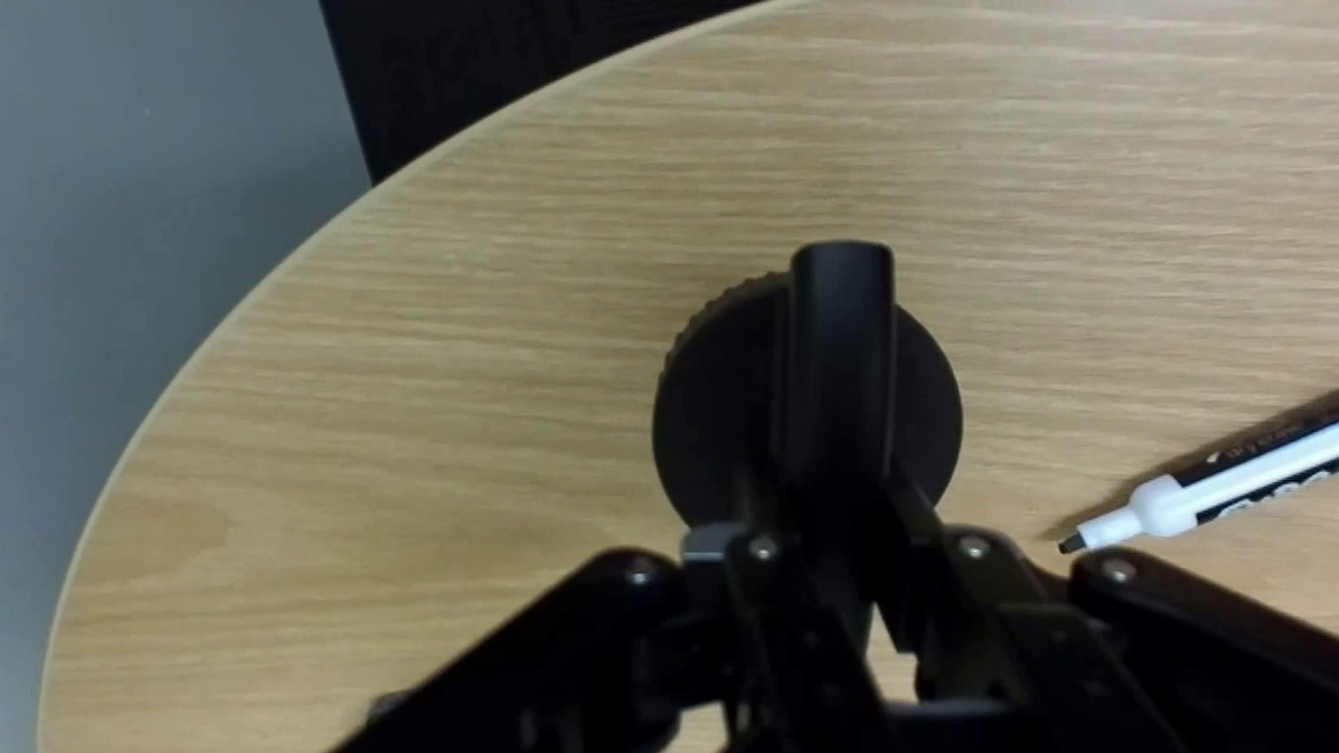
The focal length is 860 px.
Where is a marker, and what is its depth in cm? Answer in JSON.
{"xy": [1334, 439], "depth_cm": 24.0}
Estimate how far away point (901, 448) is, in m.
0.18
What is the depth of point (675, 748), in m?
0.32
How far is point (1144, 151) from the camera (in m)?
0.22
